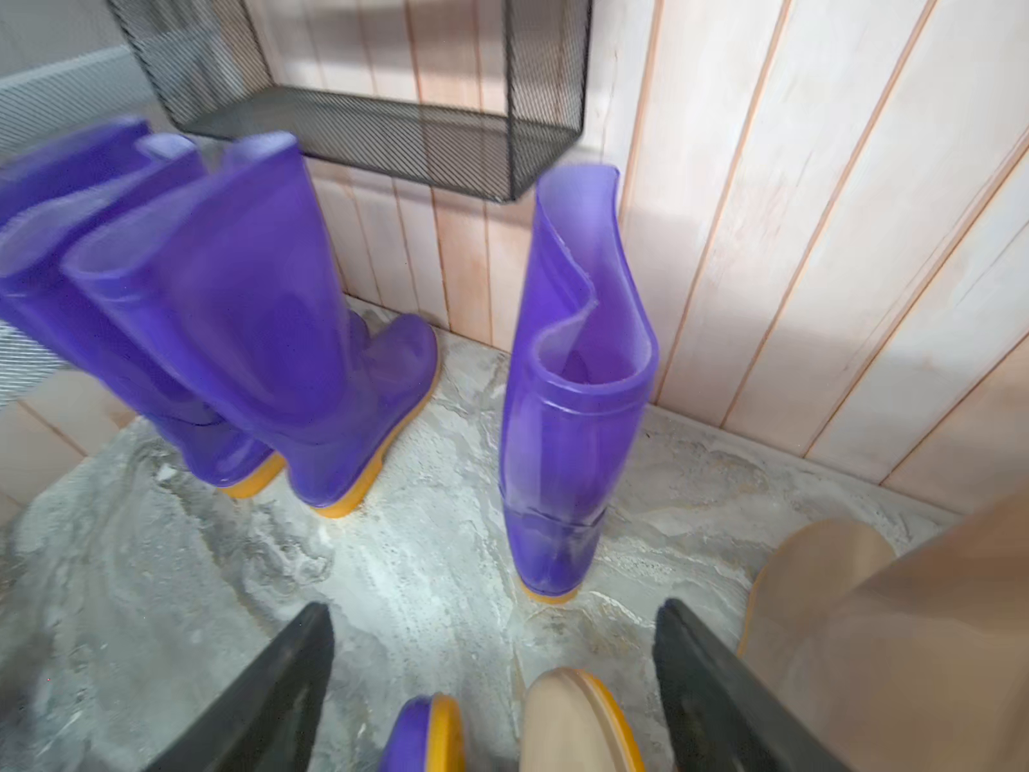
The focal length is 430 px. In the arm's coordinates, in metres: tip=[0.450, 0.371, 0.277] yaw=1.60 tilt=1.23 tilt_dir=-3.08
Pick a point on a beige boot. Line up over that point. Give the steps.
Beige boot: pixel (574, 727)
Where the gripper would land: (530, 746)
Error right in the image ≈ 0.024 m
Error up in the image ≈ 0.006 m
Image right, in the arm's axes = (cos(yaw), sin(yaw)) = (cos(1.60), sin(1.60)) = (-0.029, 1.000)
Image up, in the arm's axes = (-sin(yaw), cos(yaw)) = (-1.000, -0.029)
Move = error right * image right + error up * image up = 0.024 * (-0.029, 1.000) + 0.006 * (-1.000, -0.029) = (-0.007, 0.024) m
Target = tip + move = (0.450, 0.371) + (-0.007, 0.024) = (0.443, 0.395) m
Distance to move = sqrt((-0.007)^2 + 0.024^2) = 0.025 m
Lined up before moving (within 0.02 m)? 0.025 >= 0.02, so no
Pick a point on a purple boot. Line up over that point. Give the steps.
Purple boot: pixel (209, 271)
Where the gripper would land: (530, 746)
Error right in the image ≈ -0.164 m
Error up in the image ≈ 0.177 m
Image right, in the arm's axes = (cos(yaw), sin(yaw)) = (cos(1.60), sin(1.60)) = (-0.029, 1.000)
Image up, in the arm's axes = (-sin(yaw), cos(yaw)) = (-1.000, -0.029)
Move = error right * image right + error up * image up = -0.164 * (-0.029, 1.000) + 0.177 * (-1.000, -0.029) = (-0.172, -0.169) m
Target = tip + move = (0.450, 0.371) + (-0.172, -0.169) = (0.278, 0.202) m
Distance to move = sqrt((-0.172)^2 + (-0.169)^2) = 0.241 m
Lined up before moving (within 0.02 m)? 0.241 >= 0.02, so no
